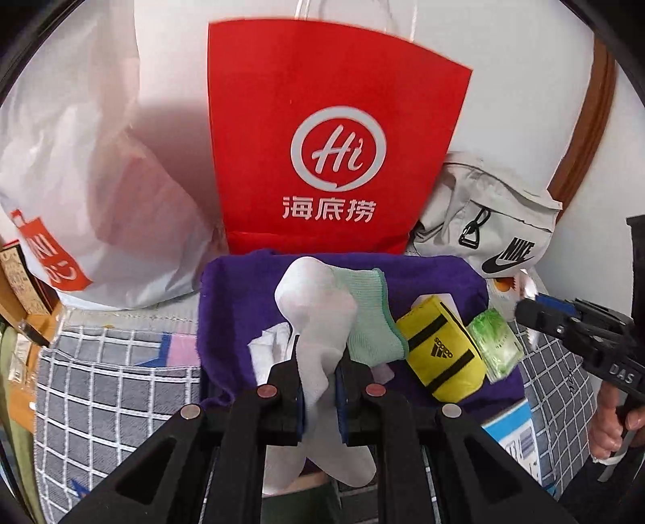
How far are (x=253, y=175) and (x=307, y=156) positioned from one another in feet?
0.174

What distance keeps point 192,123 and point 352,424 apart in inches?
13.04

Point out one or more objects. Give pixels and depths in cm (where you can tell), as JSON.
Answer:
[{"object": "green tissue pack", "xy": [497, 349], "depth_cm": 20.8}, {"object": "white plastic bag", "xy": [80, 169]}, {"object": "purple towel", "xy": [434, 277], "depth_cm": 30.9}, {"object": "checked cover", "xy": [111, 374]}, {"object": "mint-green cuff", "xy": [374, 322], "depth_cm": 15.9}, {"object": "red paper bag", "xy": [329, 141], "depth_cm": 18.8}]

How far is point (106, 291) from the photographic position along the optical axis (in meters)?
0.175

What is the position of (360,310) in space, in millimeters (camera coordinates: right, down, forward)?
(27, 20, 160)

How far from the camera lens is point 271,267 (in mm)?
266

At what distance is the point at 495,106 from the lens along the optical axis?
0.252 m

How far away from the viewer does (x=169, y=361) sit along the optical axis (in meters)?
0.210

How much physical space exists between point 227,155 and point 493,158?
1.462 feet

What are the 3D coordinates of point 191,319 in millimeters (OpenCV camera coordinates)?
(-139, 43, 245)

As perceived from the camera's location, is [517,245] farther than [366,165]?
Yes

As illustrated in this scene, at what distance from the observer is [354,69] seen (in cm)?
13.8

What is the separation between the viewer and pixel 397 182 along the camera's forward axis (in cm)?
22.7

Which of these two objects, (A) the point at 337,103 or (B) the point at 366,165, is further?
(B) the point at 366,165

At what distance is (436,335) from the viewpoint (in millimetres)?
224

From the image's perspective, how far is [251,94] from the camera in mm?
147

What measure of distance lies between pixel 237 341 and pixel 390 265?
196 mm
